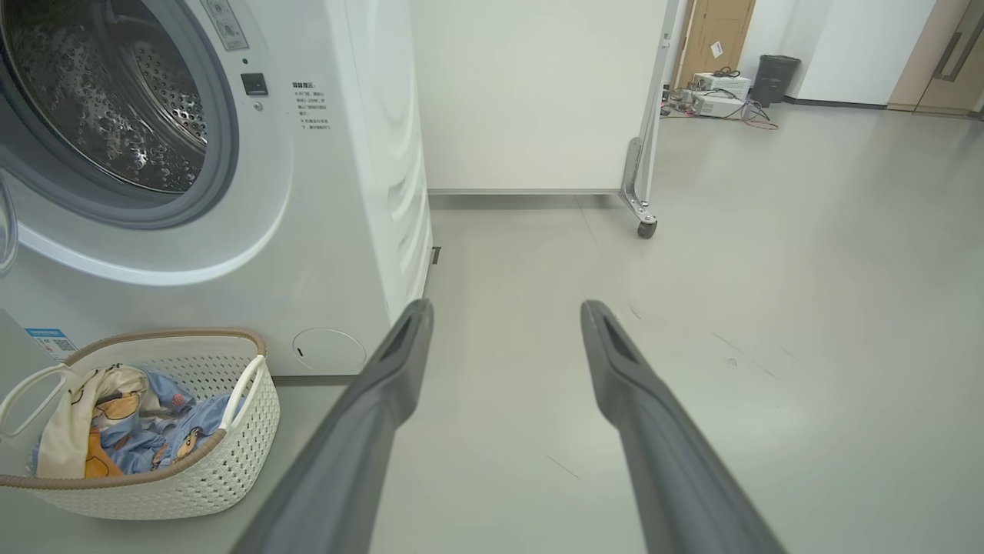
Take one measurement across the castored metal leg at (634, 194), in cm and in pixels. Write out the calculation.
Actual size ≈ 24.7 cm
Opposite edges: (627, 152), (642, 237)
Apparent size = √((642 - 627)² + (237 - 152)²) = 86 px
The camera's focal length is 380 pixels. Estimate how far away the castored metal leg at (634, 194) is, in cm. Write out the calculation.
Depth = focal length · actual size / apparent size = 380 · 24.7 / 86 = 109.1 cm
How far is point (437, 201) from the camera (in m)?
1.20
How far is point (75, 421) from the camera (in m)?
0.43
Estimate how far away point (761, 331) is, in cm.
72.6
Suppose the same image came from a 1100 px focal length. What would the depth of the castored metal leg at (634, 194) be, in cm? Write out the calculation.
Depth = focal length · actual size / apparent size = 1100 · 24.7 / 86 = 315.9 cm
